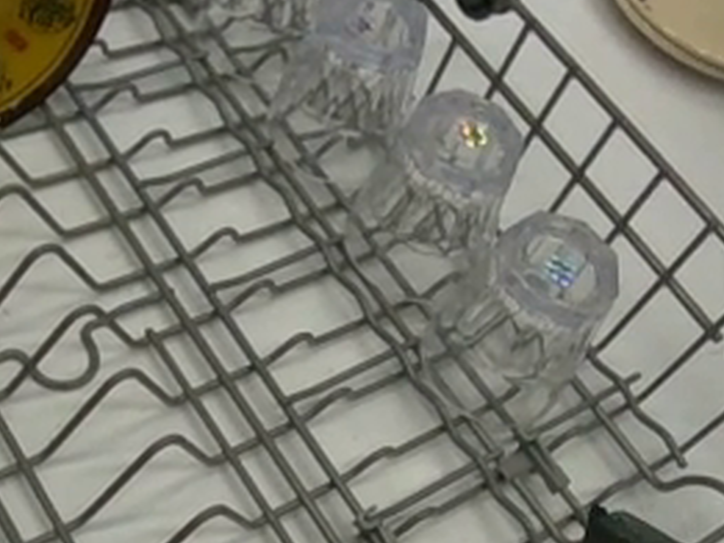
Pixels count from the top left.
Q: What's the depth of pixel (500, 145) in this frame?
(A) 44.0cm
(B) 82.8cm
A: A
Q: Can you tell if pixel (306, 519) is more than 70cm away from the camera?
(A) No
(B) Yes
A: A
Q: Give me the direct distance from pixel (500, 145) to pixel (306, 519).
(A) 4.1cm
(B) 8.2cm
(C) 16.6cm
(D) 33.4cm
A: C
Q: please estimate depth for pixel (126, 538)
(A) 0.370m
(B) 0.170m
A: A
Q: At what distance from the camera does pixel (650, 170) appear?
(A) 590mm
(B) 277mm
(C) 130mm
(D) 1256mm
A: A
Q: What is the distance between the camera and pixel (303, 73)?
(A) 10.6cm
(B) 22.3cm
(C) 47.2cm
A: C
